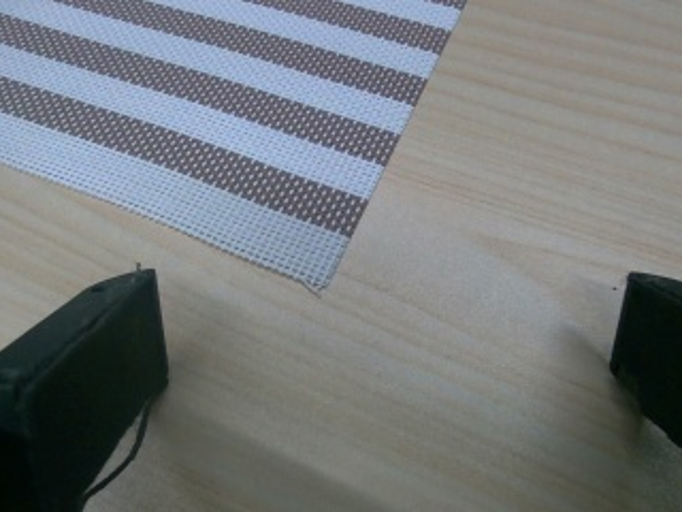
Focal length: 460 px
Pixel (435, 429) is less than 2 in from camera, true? No
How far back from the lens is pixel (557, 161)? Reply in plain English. Depth: 4.7 in.
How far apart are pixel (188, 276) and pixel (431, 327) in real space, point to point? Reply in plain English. Roughly 2.2 in.
